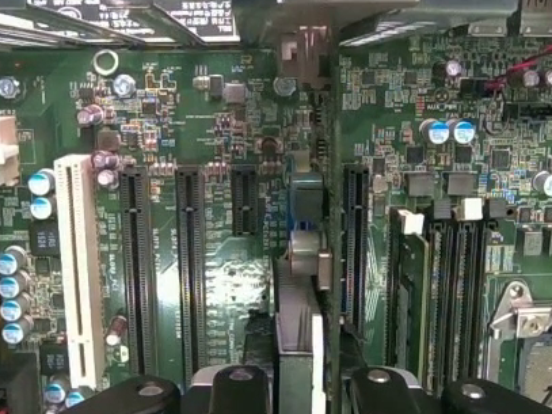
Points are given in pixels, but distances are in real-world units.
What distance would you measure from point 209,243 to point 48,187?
0.06 meters

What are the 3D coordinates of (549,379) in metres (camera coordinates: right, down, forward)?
(0.114, 0.071, 0.226)

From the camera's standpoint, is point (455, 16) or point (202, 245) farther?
point (202, 245)

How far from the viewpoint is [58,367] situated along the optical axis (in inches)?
8.38

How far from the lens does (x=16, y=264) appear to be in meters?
0.20

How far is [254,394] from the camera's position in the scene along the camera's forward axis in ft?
0.33

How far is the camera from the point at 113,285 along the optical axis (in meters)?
0.21

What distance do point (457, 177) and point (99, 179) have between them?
0.13 meters

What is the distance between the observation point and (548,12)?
17.6cm

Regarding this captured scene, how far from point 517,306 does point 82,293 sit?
17.0 cm

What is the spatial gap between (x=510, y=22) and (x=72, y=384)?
8.06 inches

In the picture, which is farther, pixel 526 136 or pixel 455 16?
pixel 526 136

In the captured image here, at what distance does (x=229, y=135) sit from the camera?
199 millimetres

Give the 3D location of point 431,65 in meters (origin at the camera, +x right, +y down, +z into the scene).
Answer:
(0.058, -0.053, 0.196)

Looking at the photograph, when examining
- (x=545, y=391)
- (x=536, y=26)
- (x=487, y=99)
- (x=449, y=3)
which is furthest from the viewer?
(x=545, y=391)

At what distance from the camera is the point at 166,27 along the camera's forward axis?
13.2 cm

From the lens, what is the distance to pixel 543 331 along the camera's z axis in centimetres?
22.0

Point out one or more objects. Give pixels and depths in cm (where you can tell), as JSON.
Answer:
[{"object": "gpu", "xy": [300, 306]}, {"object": "green motherboard", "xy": [179, 133], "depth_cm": 19.8}]
